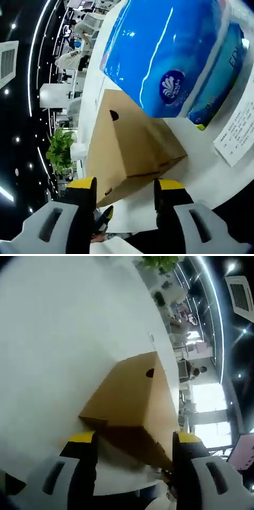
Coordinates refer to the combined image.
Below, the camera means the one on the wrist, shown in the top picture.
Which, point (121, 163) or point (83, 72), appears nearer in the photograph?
point (121, 163)

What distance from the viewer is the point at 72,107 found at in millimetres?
1182

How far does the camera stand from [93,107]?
62.3cm

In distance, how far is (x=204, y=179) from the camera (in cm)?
11.9

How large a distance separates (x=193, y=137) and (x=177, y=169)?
0.193ft

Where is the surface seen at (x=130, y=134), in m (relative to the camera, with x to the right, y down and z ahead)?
(0.004, 0.009, 0.130)

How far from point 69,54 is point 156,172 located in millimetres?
2756

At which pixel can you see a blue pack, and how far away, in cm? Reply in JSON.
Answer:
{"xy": [176, 58], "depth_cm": 4.4}

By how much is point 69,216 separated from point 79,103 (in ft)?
4.29

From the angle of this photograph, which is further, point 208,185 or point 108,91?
point 108,91

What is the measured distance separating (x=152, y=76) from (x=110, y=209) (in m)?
0.35

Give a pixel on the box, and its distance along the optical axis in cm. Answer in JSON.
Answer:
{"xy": [128, 143], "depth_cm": 12.0}

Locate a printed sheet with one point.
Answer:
(247, 122)

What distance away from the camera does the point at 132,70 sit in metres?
0.06

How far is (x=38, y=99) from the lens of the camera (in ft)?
12.97

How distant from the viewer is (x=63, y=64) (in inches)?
75.68

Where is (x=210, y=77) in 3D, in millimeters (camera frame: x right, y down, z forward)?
(68, -40, 65)

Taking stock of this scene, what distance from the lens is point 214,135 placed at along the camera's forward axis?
113 mm

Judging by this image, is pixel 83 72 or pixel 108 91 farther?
pixel 83 72

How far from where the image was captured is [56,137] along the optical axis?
705mm
